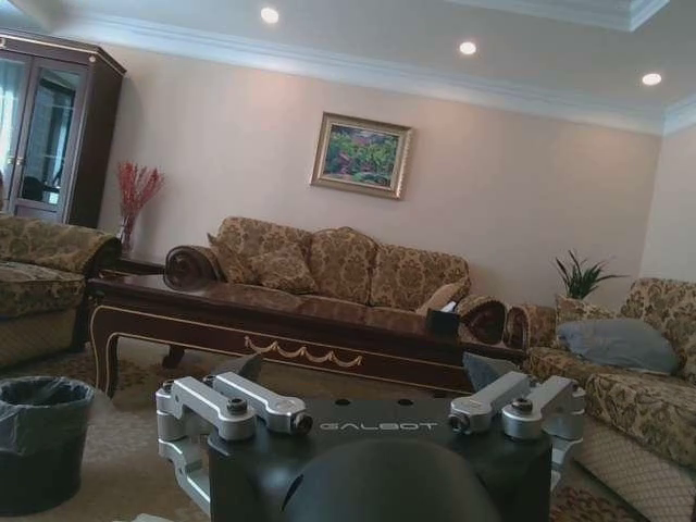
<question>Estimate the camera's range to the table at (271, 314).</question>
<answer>5.4 feet</answer>
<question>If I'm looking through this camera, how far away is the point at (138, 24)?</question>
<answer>12.4 feet</answer>
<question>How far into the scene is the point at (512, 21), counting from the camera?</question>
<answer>9.4 feet</answer>
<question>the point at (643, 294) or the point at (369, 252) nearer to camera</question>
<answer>The point at (643, 294)</answer>
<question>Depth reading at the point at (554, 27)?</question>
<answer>9.4 feet</answer>
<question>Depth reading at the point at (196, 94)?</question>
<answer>12.4 feet</answer>
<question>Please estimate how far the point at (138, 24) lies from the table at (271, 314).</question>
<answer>11.6 feet</answer>
